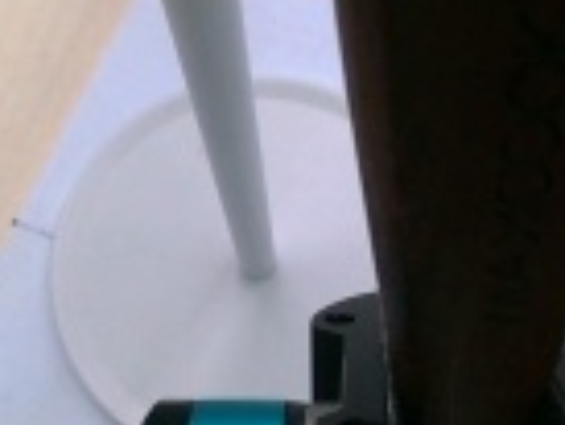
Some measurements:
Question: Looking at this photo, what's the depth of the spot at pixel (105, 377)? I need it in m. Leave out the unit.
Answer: 0.444

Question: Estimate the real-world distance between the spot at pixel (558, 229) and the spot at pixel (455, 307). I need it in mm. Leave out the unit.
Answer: 13

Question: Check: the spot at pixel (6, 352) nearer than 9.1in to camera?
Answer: No.

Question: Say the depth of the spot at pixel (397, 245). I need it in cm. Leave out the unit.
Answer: 7.2

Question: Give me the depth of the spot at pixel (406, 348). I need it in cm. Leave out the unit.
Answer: 8.4

